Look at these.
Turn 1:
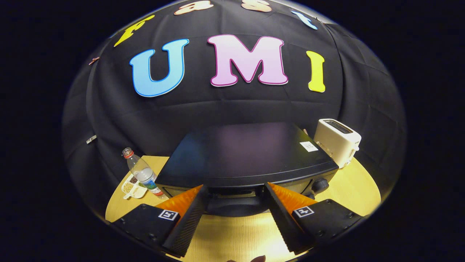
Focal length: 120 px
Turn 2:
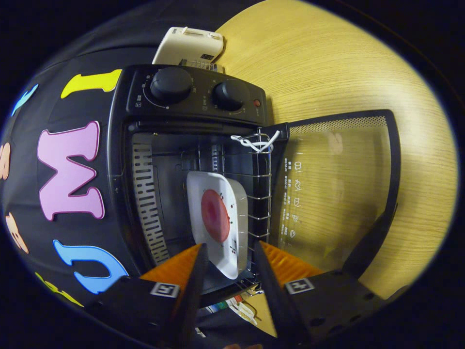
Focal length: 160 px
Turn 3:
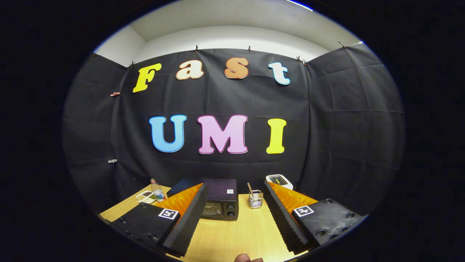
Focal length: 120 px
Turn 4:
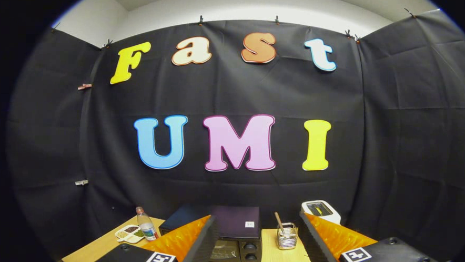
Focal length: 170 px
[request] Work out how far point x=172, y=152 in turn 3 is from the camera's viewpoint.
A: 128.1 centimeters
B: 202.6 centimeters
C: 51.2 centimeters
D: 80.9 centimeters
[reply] D
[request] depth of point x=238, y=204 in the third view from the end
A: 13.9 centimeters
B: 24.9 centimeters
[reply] A
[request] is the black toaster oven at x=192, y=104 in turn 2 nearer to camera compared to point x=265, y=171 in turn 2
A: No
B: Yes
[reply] B
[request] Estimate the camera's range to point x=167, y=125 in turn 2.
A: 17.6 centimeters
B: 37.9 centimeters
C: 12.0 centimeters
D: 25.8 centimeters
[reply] C
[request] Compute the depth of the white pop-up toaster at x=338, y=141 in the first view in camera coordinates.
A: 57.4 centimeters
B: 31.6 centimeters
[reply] B
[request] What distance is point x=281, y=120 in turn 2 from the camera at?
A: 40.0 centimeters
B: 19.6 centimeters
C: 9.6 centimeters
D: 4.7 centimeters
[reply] B
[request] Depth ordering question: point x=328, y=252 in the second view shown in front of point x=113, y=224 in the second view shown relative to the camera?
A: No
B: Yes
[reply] B
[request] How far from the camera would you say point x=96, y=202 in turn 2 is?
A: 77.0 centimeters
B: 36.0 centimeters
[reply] B
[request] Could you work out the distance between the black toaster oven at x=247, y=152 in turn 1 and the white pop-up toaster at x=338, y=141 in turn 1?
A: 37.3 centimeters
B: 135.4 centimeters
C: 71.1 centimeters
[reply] A
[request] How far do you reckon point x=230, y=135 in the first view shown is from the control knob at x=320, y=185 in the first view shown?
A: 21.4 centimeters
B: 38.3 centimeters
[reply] A
